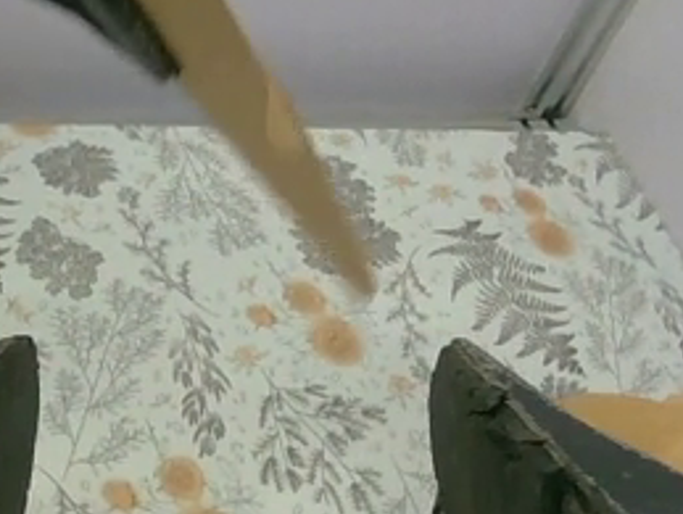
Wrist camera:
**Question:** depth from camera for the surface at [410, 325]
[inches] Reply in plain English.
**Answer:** Along the camera's viewing axis, the surface at [410, 325] is 29.8 inches out.

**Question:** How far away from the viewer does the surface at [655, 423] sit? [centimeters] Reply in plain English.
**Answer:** Seen from the camera, the surface at [655, 423] lies at a depth of 44.8 centimeters.

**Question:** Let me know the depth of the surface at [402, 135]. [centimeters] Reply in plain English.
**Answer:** The estimated depth of the surface at [402, 135] from the camera is 89.9 centimeters.

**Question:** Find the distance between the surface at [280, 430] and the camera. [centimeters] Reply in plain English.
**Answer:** The surface at [280, 430] has a depth from the camera of 66.0 centimeters.

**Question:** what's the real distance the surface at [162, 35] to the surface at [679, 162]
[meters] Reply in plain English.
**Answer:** The distance of the surface at [162, 35] from the surface at [679, 162] is about 0.749 meters.

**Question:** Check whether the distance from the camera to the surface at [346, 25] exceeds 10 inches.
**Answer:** yep

